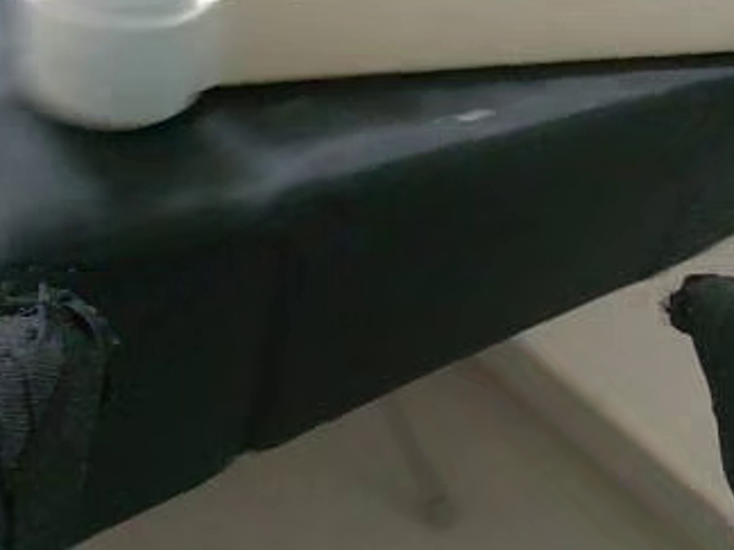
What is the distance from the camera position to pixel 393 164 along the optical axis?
0.946 ft

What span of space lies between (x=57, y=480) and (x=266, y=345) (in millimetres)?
201

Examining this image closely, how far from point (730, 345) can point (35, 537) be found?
71 millimetres

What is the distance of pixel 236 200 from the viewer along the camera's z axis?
253mm

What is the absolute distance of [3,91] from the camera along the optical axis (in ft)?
0.827

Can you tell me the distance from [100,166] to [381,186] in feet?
0.285

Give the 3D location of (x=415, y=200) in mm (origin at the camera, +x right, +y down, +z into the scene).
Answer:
(15, -25, 299)

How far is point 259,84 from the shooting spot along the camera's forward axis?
30.1 cm

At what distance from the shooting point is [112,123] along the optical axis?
25.8 centimetres

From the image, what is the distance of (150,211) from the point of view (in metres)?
0.237

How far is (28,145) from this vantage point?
23.9 centimetres

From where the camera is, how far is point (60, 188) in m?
0.230

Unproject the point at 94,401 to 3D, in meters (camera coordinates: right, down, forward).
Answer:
(-0.030, 0.014, 0.099)

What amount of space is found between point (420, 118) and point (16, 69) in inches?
5.16

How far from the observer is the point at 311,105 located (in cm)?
29.9

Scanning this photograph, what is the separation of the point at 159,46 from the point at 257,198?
0.052 m

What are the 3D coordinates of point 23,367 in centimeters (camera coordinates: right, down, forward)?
(-3.0, 0.8, 8.0)

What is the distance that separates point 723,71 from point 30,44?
0.300 meters
